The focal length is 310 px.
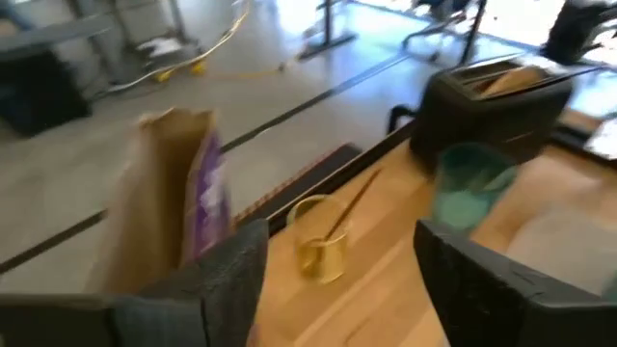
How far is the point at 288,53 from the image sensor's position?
3064mm

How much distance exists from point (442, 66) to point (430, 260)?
311.2 cm

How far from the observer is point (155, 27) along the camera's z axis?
10.640 feet

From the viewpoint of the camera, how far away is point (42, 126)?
2.35 meters

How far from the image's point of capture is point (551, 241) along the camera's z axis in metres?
0.49

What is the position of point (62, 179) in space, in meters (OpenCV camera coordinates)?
(-1.551, 0.018, 1.921)

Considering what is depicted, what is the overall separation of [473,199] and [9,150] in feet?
9.62

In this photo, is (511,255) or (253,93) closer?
(511,255)

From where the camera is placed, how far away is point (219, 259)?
0.07 metres

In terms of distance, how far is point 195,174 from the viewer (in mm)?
185

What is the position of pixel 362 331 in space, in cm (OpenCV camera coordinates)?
(6.7, 20.2, 40.6)

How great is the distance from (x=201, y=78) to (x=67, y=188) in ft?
4.60

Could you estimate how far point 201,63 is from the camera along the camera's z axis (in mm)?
2868

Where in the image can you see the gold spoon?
(349, 204)

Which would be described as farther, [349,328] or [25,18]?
[25,18]

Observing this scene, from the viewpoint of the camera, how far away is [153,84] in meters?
2.74

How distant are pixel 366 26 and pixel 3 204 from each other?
11.551ft

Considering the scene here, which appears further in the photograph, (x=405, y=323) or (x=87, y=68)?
(x=87, y=68)
